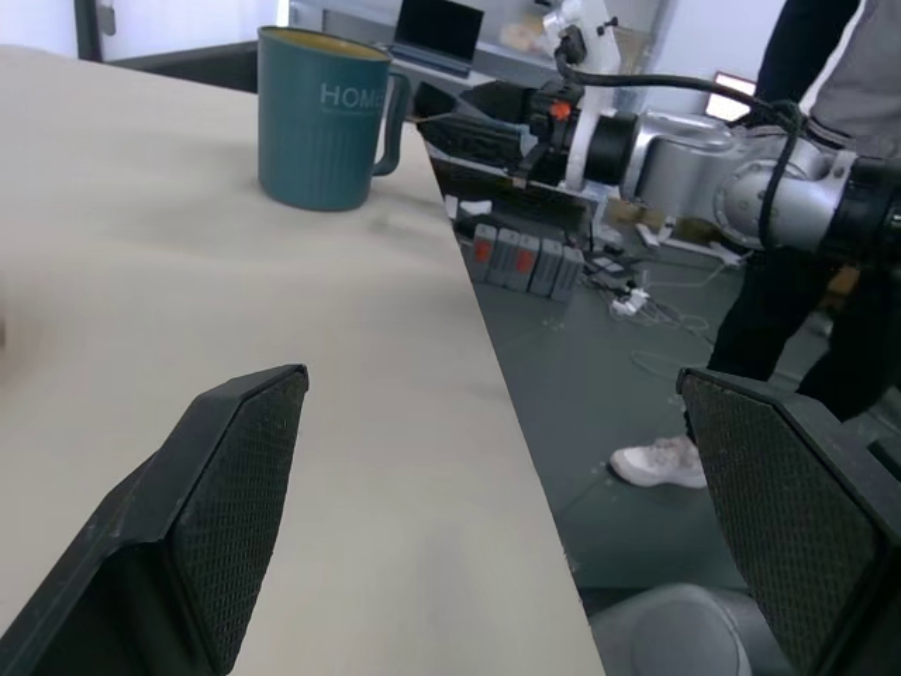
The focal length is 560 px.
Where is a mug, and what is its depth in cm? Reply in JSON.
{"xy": [320, 119], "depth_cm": 34.8}
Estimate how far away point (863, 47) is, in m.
0.83
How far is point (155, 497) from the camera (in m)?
0.06
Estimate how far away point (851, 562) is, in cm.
6.1
